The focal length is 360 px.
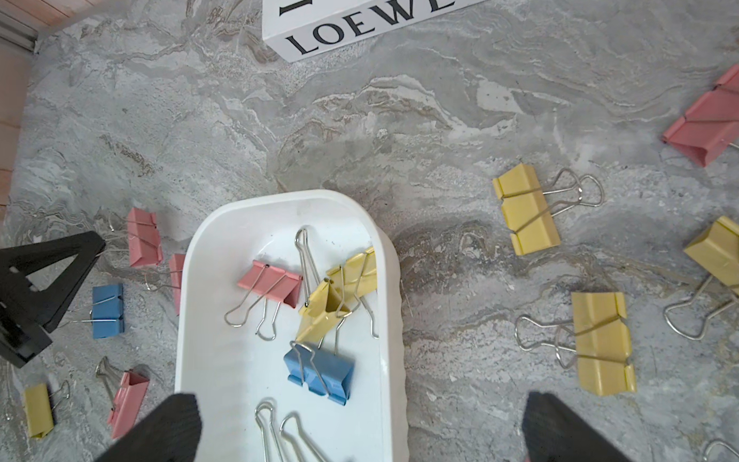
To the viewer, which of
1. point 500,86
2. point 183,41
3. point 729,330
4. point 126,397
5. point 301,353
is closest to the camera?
point 729,330

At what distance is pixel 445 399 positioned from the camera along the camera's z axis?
25.1 cm

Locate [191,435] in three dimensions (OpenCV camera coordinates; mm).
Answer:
(-44, 47, 91)

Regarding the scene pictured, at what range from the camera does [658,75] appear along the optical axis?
221mm

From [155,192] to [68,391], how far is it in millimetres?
233

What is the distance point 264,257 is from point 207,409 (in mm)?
115

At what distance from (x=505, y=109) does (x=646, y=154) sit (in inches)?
3.48

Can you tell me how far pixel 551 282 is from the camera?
0.764ft

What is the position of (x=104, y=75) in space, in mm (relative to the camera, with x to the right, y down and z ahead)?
(-351, -193, 458)

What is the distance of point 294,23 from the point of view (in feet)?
0.940

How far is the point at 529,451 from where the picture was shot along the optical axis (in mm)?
96

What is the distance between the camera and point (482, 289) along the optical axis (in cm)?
24.9

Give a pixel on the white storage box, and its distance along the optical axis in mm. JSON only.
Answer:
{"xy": [282, 202], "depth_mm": 243}

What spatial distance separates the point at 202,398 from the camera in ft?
0.892

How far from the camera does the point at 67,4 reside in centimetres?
53.8

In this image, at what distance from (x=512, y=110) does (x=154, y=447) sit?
0.259 metres

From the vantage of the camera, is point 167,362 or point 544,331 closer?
point 544,331

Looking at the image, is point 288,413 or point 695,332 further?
point 288,413
